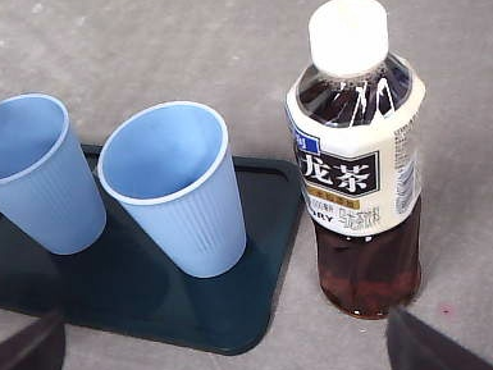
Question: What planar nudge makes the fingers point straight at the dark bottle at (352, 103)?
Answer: 2.1 inches right and 0.8 inches up should do it.

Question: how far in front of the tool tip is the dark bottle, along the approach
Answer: Approximately 5.2 inches.

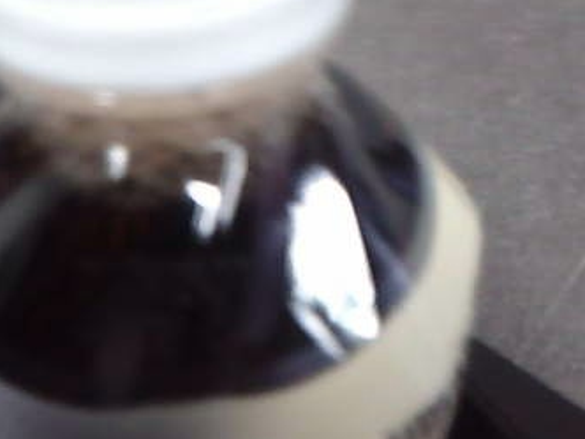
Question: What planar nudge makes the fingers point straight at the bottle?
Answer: 0.1 inches left and 1.5 inches up should do it.

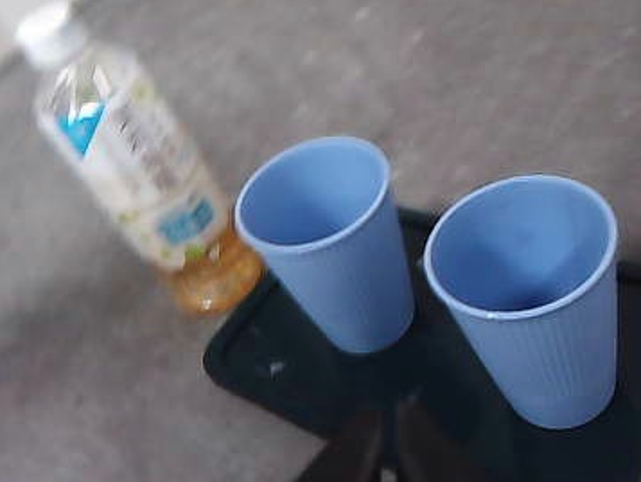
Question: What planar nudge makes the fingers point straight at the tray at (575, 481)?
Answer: 3.5 inches right and 6.7 inches down should do it.

